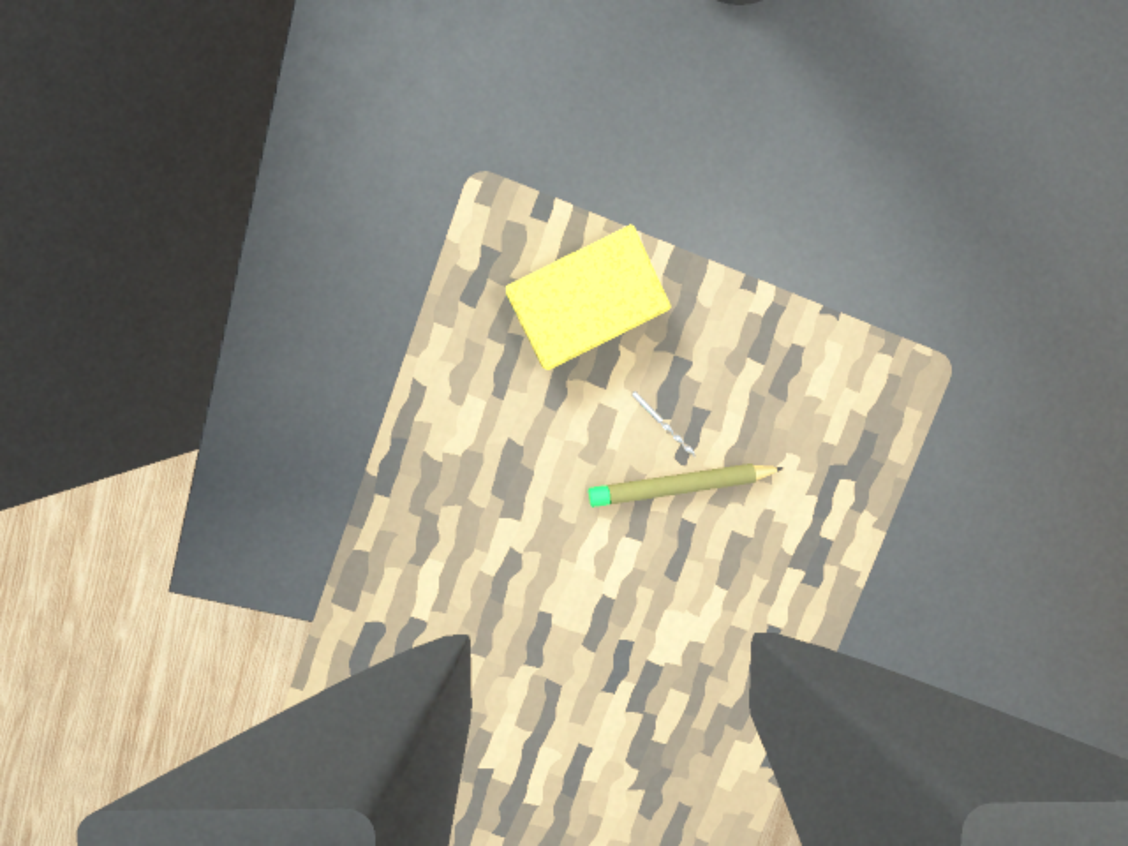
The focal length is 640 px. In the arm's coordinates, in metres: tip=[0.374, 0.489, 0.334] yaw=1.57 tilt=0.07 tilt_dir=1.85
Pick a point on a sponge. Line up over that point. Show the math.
Sponge: pixel (587, 296)
Where the gripper would land: (538, 439)
Offset right in the image: about 0.030 m
Offset up in the image: about 0.095 m
Image right, in the arm's axes = (cos(yaw), sin(yaw)) = (cos(1.57), sin(1.57)) = (0.001, 1.000)
Image up, in the arm's axes = (-sin(yaw), cos(yaw)) = (-1.000, 0.001)
Move = offset right * image right + offset up * image up = 0.030 * (0.001, 1.000) + 0.095 * (-1.000, 0.001) = (-0.095, 0.030) m
Target = tip + move = (0.374, 0.489) + (-0.095, 0.030) = (0.279, 0.519) m
Length of the move = sqrt((-0.095)^2 + 0.030^2) = 0.100 m
Lined up to begin with (within 0.02 m)? 0.100 >= 0.02, so no
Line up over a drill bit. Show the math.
Drill bit: pixel (660, 420)
Where the gripper would land: (538, 439)
Offset right in the image: about 0.084 m
Offset up in the image: about 0.013 m
Image right, in the arm's axes = (cos(yaw), sin(yaw)) = (cos(1.57), sin(1.57)) = (0.001, 1.000)
Image up, in the arm's axes = (-sin(yaw), cos(yaw)) = (-1.000, 0.001)
Move = offset right * image right + offset up * image up = 0.084 * (0.001, 1.000) + 0.013 * (-1.000, 0.001) = (-0.013, 0.084) m
Target = tip + move = (0.374, 0.489) + (-0.013, 0.084) = (0.361, 0.573) m
Length of the move = sqrt((-0.013)^2 + 0.084^2) = 0.085 m
Lined up to begin with (within 0.02 m)? 0.085 >= 0.02, so no
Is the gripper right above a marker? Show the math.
Marker: pixel (679, 483)
Where the gripper would land: (538, 439)
Offset right in the image: about 0.097 m
Offset up in the image: about -0.031 m
Image right, in the arm's axes = (cos(yaw), sin(yaw)) = (cos(1.57), sin(1.57)) = (0.001, 1.000)
Image up, in the arm's axes = (-sin(yaw), cos(yaw)) = (-1.000, 0.001)
Move = offset right * image right + offset up * image up = 0.097 * (0.001, 1.000) + (-0.031) * (-1.000, 0.001) = (0.031, 0.097) m
Target = tip + move = (0.374, 0.489) + (0.031, 0.097) = (0.405, 0.586) m
Length of the move = sqrt(0.031^2 + 0.097^2) = 0.102 m
Lined up (within 0.02 m)? 0.102 >= 0.02, so no
